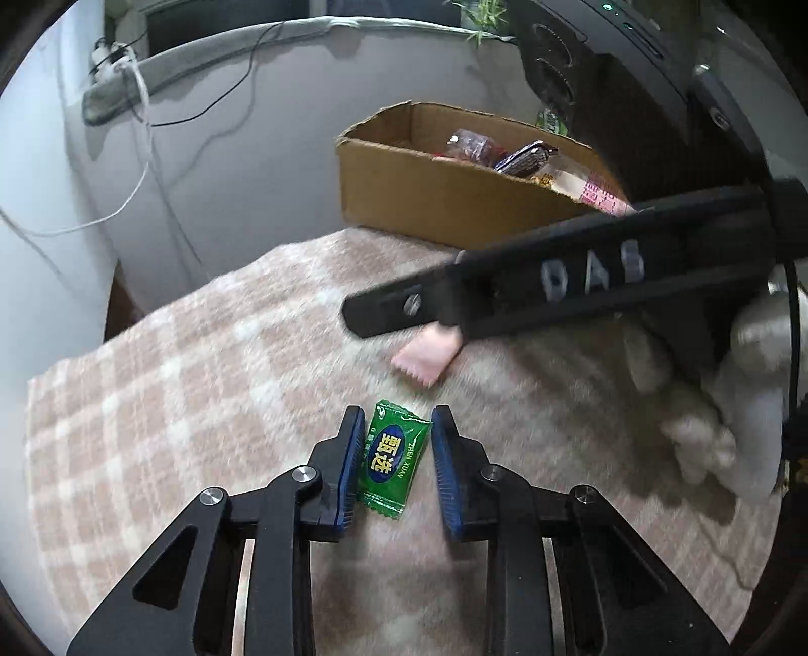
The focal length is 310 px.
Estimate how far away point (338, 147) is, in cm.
16.2
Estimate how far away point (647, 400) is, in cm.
13.6
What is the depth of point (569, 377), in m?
0.143
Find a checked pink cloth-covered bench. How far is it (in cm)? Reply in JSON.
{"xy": [202, 384], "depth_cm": 12.7}
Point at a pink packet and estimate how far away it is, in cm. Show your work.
Pixel: (427, 356)
Edges: (413, 338), (449, 364)
Apparent span = √((449 - 413)² + (364 - 338)²) = 44 px
Actual span ≈ 2.2 cm
Distance from the camera = focal length · actual span / apparent span = 310 · 2.2 / 44 = 15.5 cm
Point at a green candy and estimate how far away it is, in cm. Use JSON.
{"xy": [392, 457], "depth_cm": 11.2}
